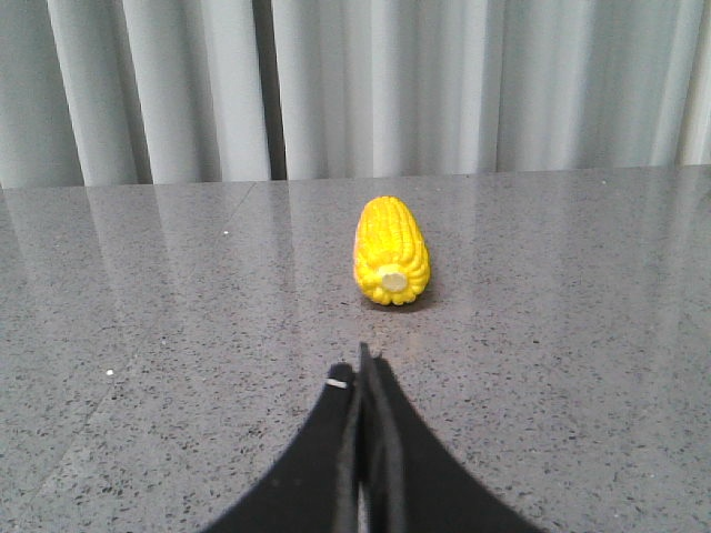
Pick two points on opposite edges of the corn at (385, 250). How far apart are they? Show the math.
Real size ≈ 5.1 cm
Edges: (353, 250), (428, 250)
Apparent size = 428 − 353 = 75 px
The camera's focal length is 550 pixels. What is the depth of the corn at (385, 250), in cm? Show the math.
Distance from the camera = focal length × real size / apparent size = 550 × 5.1 / 75 = 37.4 cm
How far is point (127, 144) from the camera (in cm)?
71.8
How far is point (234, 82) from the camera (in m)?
0.662
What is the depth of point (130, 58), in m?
0.666
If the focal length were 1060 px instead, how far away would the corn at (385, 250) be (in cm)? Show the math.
Distance from the camera = focal length × real size / apparent size = 1060 × 5.1 / 75 = 72.1 cm
